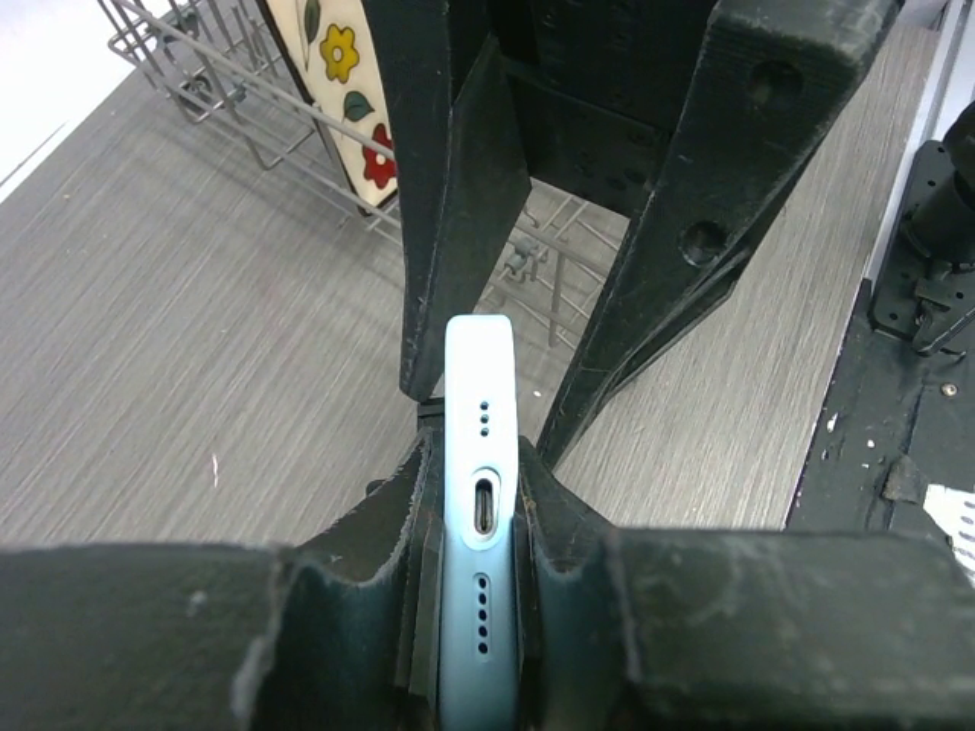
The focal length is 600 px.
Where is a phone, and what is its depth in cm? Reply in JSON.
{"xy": [479, 617], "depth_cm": 8.6}
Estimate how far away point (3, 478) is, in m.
0.431
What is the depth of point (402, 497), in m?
0.098
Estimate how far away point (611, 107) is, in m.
0.133
